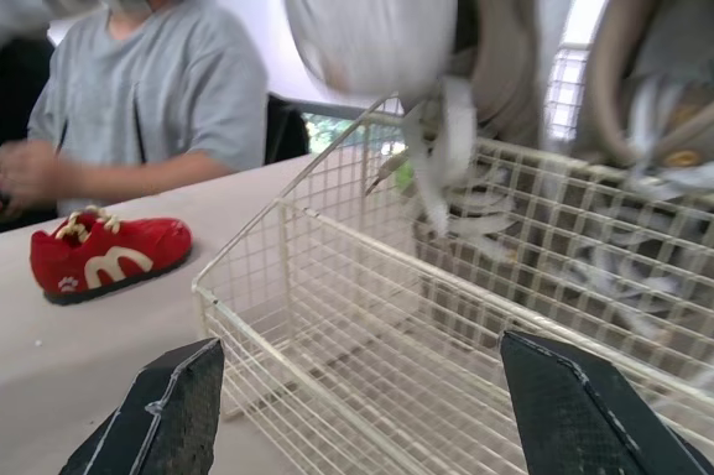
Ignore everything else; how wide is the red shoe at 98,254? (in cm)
Approx. 7.8cm
